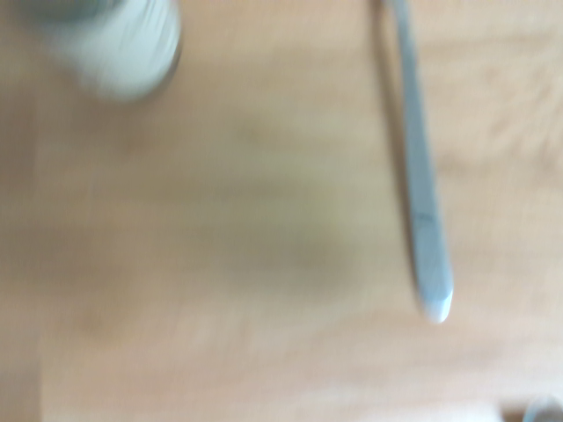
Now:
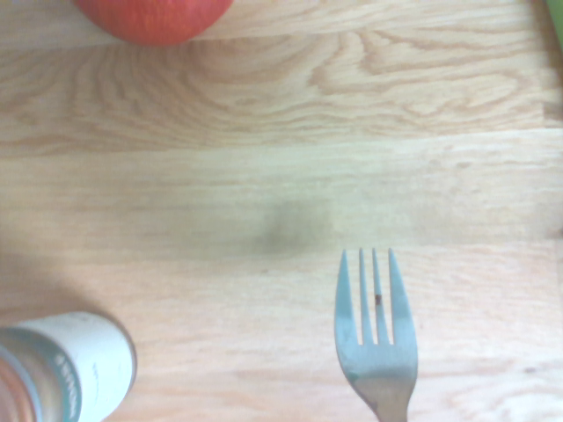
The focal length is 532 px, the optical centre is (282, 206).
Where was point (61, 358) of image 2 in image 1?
out of view
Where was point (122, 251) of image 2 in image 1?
out of view
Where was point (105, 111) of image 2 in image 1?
out of view
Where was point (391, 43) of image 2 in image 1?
out of view
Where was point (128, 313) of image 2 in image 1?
out of view
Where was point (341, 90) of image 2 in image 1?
out of view
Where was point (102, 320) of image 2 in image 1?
out of view
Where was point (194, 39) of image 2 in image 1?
out of view
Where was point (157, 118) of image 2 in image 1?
out of view
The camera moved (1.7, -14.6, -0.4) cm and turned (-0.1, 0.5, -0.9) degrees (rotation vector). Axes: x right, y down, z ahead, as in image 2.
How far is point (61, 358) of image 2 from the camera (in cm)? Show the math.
Match in image 1: out of view, so can't triangulate
Depth by eye ≈ 18.4 cm
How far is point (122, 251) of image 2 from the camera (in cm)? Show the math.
Match in image 1: out of view, so can't triangulate
Depth by eye ≈ 23.8 cm
